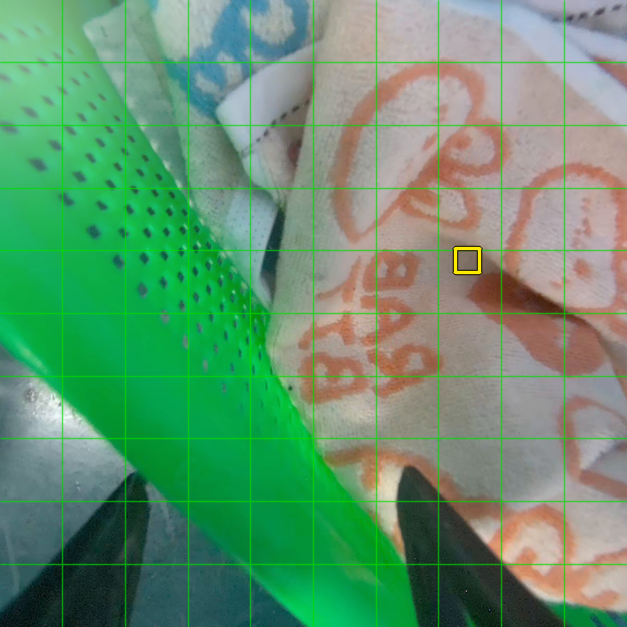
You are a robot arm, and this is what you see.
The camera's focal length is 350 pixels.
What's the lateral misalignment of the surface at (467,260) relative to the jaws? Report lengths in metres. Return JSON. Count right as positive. {"right_m": 0.068}
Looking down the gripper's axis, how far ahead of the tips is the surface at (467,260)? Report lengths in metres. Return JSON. {"estimate_m": 0.045}
